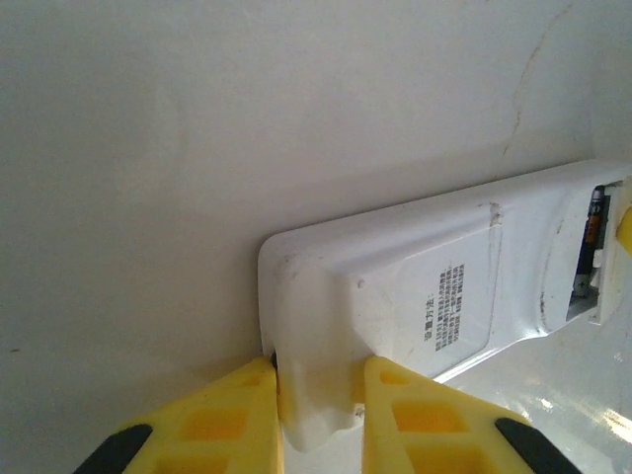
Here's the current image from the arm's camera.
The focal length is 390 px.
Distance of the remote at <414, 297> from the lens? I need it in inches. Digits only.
3.6
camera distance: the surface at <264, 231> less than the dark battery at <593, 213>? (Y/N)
Y.
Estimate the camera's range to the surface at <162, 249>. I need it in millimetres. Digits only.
75
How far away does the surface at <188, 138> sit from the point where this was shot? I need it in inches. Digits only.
2.8
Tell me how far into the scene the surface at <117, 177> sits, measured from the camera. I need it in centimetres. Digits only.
6.7
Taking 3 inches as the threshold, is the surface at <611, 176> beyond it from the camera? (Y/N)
Y.
